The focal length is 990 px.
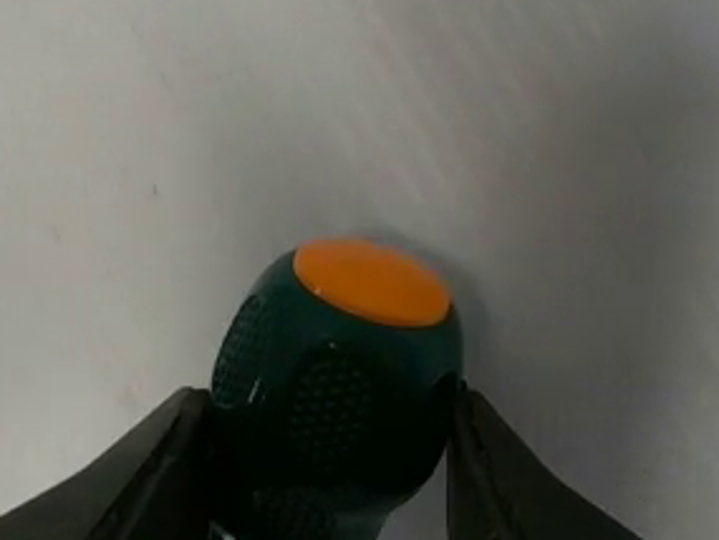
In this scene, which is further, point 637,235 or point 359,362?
point 637,235

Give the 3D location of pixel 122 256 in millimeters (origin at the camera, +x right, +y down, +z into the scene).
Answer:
(-44, -3, 186)

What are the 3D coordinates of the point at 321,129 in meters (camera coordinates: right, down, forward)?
(-0.006, -0.022, 0.160)

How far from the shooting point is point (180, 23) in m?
0.167

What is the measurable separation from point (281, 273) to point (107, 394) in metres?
0.085

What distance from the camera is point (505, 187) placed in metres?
0.149

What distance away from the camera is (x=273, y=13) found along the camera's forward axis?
159 millimetres

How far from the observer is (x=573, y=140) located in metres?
0.143

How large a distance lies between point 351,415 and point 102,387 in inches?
3.65

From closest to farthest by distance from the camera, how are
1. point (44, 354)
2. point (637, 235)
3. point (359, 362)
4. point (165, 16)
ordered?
1. point (359, 362)
2. point (637, 235)
3. point (165, 16)
4. point (44, 354)

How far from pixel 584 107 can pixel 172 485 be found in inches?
3.03

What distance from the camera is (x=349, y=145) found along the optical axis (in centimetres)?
15.9

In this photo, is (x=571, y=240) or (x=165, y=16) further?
(x=165, y=16)

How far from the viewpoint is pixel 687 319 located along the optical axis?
14.2 cm

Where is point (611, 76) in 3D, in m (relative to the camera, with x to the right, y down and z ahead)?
(0.035, -0.027, 0.138)

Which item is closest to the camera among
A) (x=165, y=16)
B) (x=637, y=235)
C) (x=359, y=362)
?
(x=359, y=362)

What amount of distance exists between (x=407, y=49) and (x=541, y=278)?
0.040 metres

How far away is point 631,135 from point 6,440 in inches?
5.84

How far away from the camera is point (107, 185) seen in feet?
0.600

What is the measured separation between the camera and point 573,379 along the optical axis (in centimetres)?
15.2

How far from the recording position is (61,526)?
0.295 ft

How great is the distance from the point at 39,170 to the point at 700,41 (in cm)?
12.2
